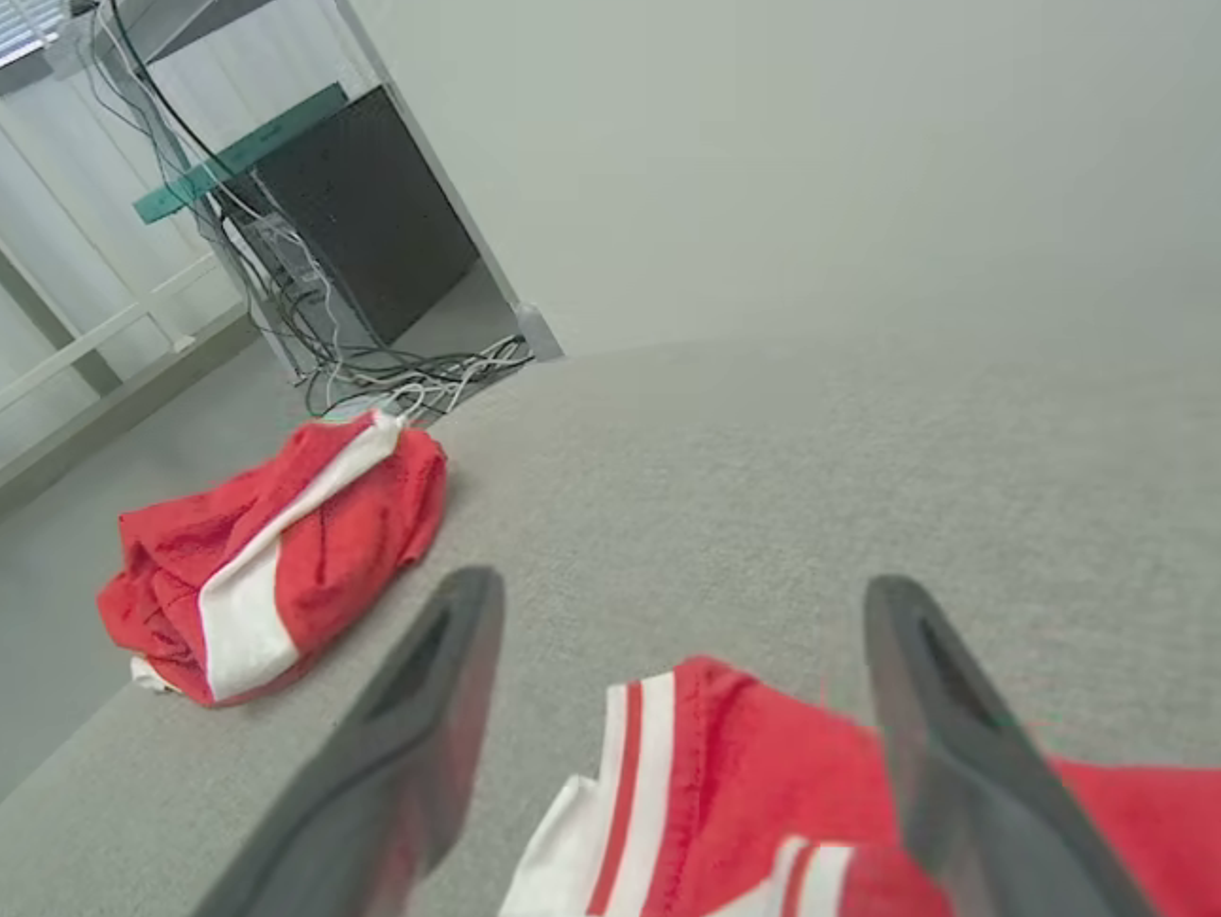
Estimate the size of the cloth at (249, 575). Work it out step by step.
Physical size ≈ 16.0 cm
Opposite edges: (116, 642), (444, 478)
Size in pixels = sqrt((444 - 116)^2 + (642 - 478)^2) = 367 px
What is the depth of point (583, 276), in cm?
98.1
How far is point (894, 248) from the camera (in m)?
0.70
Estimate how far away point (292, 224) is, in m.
1.73
